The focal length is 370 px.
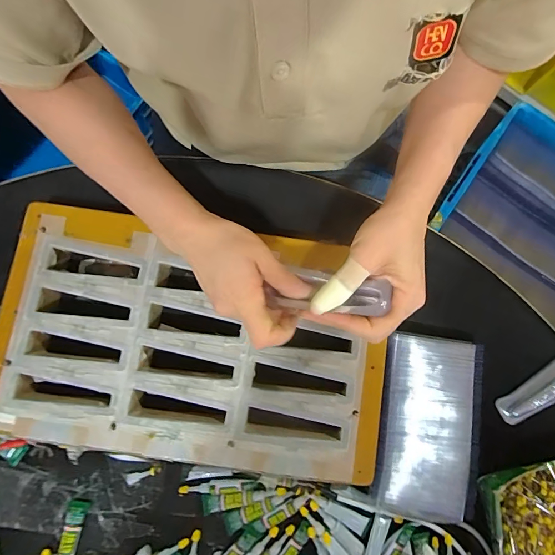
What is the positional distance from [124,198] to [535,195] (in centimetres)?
64.5

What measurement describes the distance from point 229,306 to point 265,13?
190 millimetres

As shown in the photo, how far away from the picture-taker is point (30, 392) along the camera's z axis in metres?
0.407

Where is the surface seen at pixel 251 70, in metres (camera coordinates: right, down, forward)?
(-0.014, -0.121, 0.209)

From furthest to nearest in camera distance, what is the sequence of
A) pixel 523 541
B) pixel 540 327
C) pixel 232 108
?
1. pixel 540 327
2. pixel 523 541
3. pixel 232 108

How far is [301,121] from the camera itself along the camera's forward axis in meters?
0.265

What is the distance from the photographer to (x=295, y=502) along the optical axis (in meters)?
0.384

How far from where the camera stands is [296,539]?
1.254 feet

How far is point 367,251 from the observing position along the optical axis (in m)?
0.263

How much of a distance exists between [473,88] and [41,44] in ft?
1.086

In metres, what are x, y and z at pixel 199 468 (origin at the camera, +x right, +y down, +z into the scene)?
(-0.076, 0.189, 0.384)

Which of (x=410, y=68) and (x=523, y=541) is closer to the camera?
(x=410, y=68)

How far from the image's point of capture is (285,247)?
37.7 centimetres

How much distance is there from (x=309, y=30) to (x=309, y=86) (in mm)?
38

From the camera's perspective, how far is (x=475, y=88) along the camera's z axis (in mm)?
288

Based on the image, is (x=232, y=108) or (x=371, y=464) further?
(x=371, y=464)

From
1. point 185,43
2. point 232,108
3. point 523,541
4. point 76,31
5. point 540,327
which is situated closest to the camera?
point 185,43

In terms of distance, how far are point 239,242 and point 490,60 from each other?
0.821 ft

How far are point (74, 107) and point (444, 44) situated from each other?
292 mm

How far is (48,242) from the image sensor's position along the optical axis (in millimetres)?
396

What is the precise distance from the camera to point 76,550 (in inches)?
15.67

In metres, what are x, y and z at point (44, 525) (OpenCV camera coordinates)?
(-0.232, 0.249, 0.406)

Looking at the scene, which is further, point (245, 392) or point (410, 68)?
point (245, 392)
